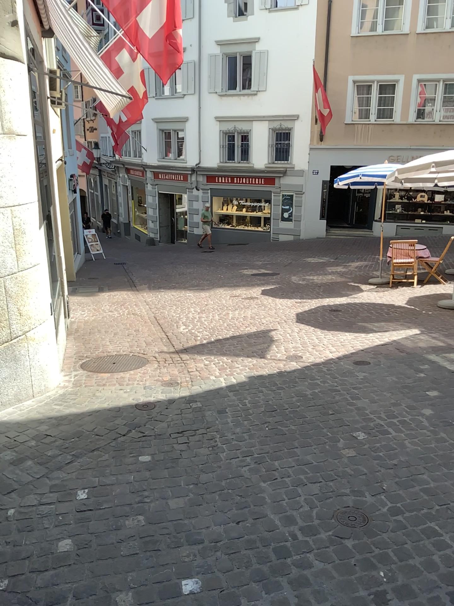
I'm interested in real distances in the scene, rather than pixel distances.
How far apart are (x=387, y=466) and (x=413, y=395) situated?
49.0 inches

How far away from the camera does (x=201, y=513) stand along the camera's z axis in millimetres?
2693

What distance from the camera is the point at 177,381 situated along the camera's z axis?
4715 millimetres

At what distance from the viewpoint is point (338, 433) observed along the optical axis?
3.56 m

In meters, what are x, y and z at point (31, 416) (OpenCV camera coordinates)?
(-1.49, 0.87, 3.80)

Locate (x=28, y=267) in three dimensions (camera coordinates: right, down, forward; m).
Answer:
(-1.60, -0.27, 4.04)

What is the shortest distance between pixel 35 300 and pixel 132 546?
241cm

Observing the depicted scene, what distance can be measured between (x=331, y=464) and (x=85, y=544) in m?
1.51

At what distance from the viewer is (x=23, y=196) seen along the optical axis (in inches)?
151

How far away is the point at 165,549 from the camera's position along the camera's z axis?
2.42 meters

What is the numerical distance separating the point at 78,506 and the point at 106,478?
0.30 meters

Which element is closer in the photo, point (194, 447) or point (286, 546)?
point (286, 546)

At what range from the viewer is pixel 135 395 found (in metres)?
4.36

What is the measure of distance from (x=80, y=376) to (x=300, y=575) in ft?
9.90

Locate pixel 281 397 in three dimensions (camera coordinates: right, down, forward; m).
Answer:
(0.45, 0.81, 4.25)

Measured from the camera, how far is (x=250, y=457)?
329 centimetres

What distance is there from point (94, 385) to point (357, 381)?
2355 mm

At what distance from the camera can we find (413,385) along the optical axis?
4371 millimetres

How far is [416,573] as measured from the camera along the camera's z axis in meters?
2.19
